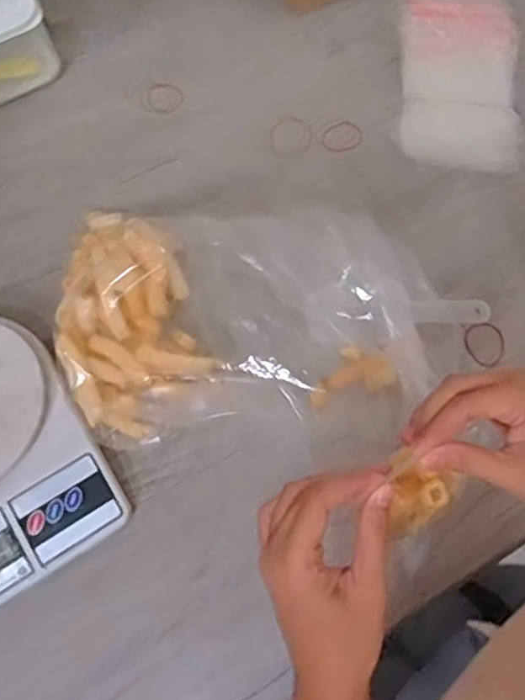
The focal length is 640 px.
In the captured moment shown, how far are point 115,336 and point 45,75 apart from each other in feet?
0.95

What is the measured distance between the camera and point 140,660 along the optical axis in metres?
0.53

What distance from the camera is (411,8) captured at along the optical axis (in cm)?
61.1

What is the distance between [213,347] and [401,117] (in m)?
0.29

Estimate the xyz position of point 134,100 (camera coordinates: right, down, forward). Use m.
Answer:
(-0.129, -0.251, 0.624)

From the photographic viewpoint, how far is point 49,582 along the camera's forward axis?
1.715 ft

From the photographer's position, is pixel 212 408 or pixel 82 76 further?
pixel 82 76

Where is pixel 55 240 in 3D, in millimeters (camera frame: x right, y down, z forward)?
(-192, -104, 600)

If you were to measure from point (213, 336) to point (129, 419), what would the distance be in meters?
0.09

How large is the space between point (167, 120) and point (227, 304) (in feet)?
0.69

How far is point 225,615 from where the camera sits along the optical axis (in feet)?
1.75

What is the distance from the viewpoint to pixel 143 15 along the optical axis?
0.63 metres

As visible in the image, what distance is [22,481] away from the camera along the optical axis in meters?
0.52

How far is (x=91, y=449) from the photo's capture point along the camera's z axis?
525mm

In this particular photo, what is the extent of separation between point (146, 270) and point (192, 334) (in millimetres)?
67

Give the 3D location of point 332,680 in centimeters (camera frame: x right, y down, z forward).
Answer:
(3.7, 16.7, 35.3)

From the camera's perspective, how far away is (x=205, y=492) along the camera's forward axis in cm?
54.2

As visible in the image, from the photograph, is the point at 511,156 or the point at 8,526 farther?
the point at 511,156

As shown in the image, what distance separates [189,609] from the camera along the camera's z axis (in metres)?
0.53

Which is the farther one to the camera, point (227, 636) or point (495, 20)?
point (495, 20)

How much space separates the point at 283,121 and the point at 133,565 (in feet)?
1.36
